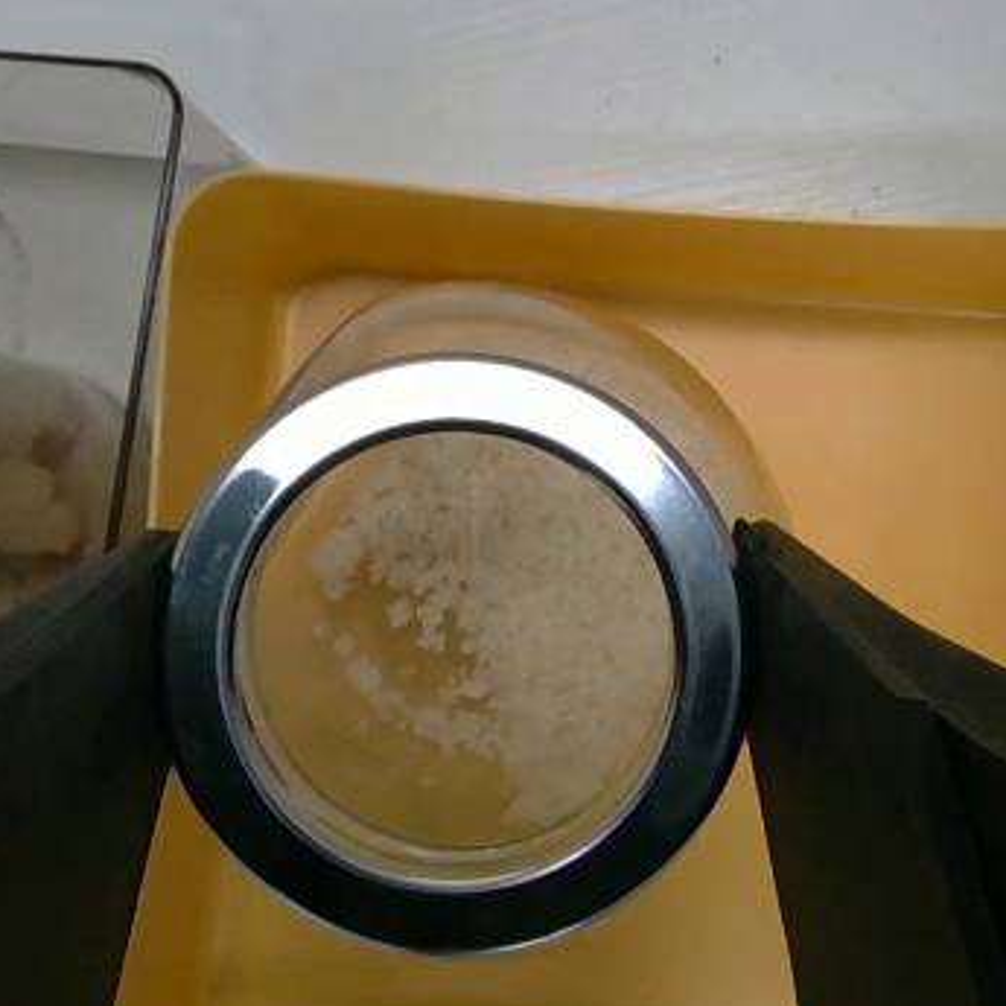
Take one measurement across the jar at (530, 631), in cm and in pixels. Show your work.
Physical size ~ 6.6 cm
Endpoints: (175, 568), (743, 669)
Size in the image = sqrt((743 - 175)**2 + (669 - 568)**2) = 577 px
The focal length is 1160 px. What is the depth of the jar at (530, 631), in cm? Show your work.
Distance from the camera = focal length * physical size / size in the image = 1160 * 6.6 / 577 = 13.3 cm
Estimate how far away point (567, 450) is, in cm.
13.4
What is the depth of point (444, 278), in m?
0.252
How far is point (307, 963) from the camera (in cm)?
24.5
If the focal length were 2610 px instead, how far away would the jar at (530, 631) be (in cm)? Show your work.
Distance from the camera = focal length * physical size / size in the image = 2610 * 6.6 / 577 = 29.9 cm
